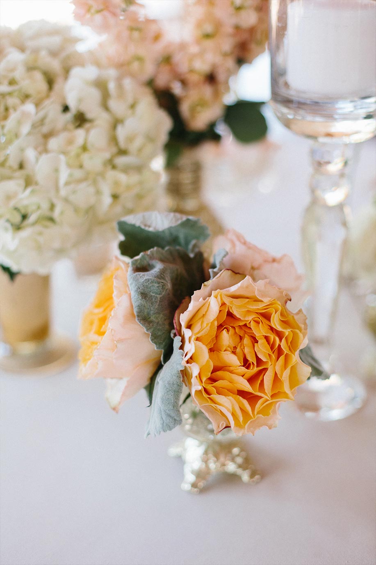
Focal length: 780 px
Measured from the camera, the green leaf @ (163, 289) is 0.424 m away.
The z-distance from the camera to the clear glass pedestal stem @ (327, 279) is 0.546 m.
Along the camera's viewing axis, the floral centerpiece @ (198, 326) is 0.403 m out.
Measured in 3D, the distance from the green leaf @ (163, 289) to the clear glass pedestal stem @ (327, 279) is 0.165 m.
